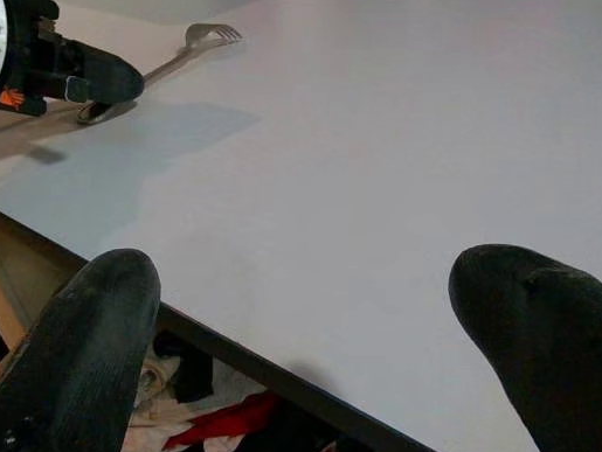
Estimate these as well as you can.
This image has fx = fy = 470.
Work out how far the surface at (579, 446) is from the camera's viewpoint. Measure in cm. 7.1 cm
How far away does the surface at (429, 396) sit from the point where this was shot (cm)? 15.4 cm
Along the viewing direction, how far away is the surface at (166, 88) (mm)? 337 mm
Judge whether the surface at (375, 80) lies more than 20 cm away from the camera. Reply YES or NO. YES
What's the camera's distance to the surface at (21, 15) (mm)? 218 mm
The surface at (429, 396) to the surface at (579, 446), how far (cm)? 8.6 cm
